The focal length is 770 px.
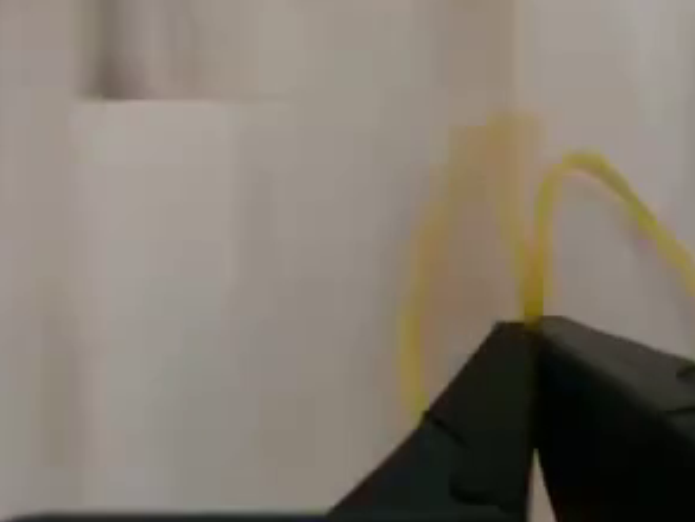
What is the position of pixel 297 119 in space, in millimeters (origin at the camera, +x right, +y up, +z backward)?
(-9, 28, -155)

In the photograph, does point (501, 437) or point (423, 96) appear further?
point (423, 96)

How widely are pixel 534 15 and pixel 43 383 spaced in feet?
0.399

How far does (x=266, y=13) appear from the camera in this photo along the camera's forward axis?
0.157m

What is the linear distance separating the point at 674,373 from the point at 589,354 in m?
0.011

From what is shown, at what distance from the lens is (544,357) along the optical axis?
0.096 meters

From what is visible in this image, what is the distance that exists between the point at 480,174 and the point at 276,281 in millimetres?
45

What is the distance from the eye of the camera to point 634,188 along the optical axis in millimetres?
146

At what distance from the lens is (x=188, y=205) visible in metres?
0.158

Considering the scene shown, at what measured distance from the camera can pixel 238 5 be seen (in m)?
0.157

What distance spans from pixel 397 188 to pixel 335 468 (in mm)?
56

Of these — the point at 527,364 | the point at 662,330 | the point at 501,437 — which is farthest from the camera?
the point at 662,330

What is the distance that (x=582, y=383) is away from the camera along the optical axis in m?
0.082

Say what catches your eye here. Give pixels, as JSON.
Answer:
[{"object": "yellow rubber band", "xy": [627, 202]}]

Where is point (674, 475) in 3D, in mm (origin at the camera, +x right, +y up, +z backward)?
(27, -18, -61)

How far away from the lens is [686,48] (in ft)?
0.474

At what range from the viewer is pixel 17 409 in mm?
162

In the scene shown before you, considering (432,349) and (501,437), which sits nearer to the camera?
(501,437)
